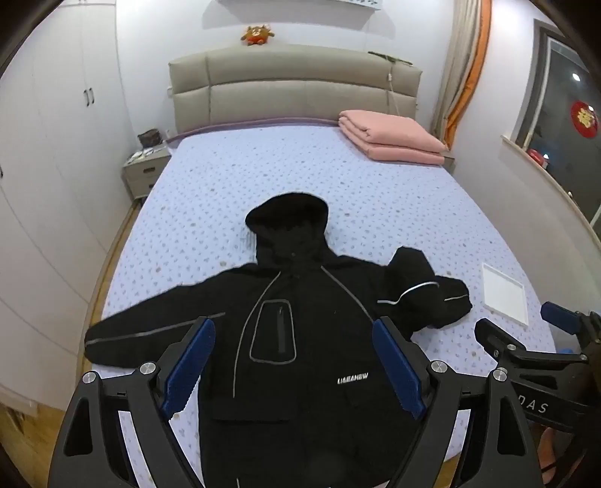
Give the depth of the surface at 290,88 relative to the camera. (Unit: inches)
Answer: Somewhere near 51.7 inches.
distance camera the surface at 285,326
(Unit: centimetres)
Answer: About 56.0 centimetres from the camera.
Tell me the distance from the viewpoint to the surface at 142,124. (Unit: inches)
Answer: Close to 56.5 inches.
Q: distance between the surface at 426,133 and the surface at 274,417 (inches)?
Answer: About 67.0 inches.
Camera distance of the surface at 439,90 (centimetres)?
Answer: Looks like 150.5 centimetres.
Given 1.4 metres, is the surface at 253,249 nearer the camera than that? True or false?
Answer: true
